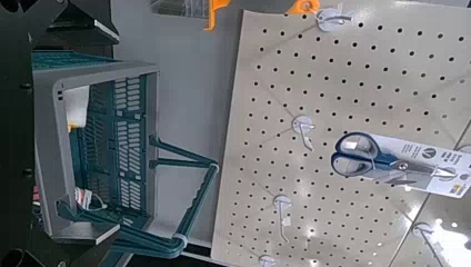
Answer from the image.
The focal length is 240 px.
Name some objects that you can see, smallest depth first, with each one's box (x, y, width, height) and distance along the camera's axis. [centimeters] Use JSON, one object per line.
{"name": "blue-handled scissors", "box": [331, 132, 126, 53], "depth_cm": 34.9}
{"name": "metal pegboard hook", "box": [315, 3, 38, 29], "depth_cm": 37.2}
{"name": "beige pegboard", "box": [212, 2, 259, 265], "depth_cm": 38.2}
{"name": "metal pegboard hook", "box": [292, 116, 23, 35], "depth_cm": 43.5}
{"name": "metal pegboard hook", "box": [412, 222, 31, 45], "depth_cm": 47.8}
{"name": "metal pegboard hook", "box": [273, 195, 20, 48], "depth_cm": 50.2}

